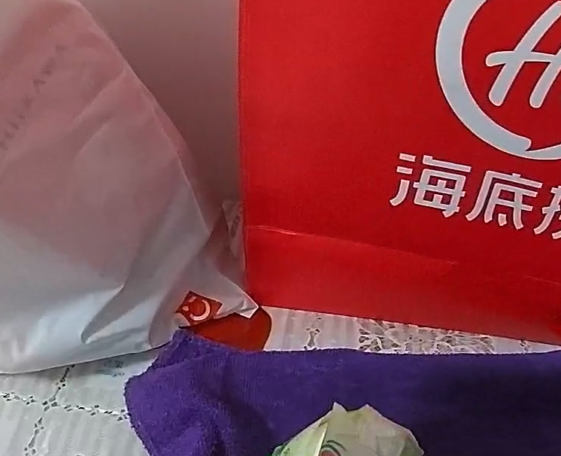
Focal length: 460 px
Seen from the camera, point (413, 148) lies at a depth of 17.8 cm.
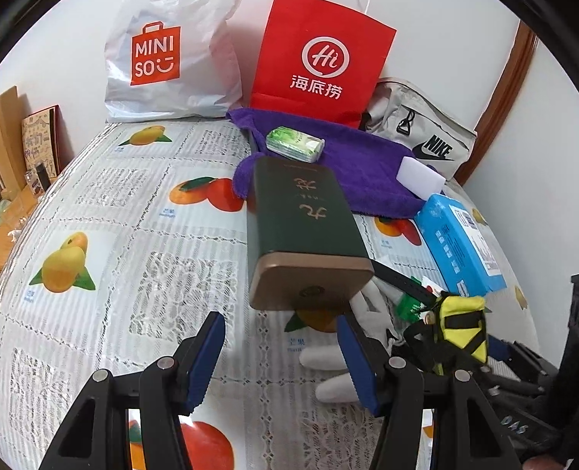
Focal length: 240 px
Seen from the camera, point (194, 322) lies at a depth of 15.0 cm.
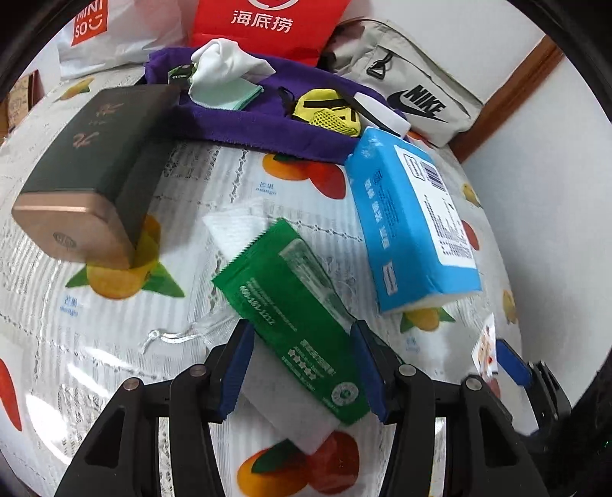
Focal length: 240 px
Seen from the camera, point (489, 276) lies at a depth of 27.9 cm.
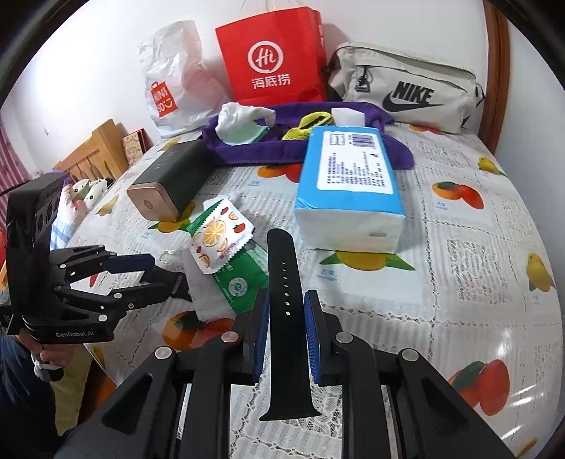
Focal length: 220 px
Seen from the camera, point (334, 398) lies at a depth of 12.1 cm.
